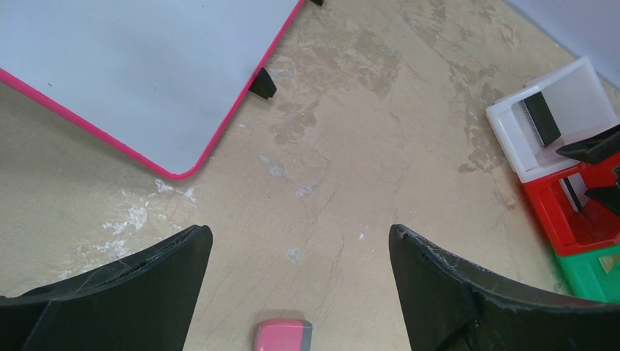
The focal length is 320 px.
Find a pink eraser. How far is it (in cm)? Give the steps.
Position in the image: (283, 334)
Endpoints: (256, 334), (311, 334)
Span in pixels = 311 - 256 = 55 px
True span ~ 5.3 cm
Depth = focal length * true span / span in pixels = 320 * 5.3 / 55 = 30.8 cm
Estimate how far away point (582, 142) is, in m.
0.402
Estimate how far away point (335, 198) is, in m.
0.362
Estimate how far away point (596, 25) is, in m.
0.567
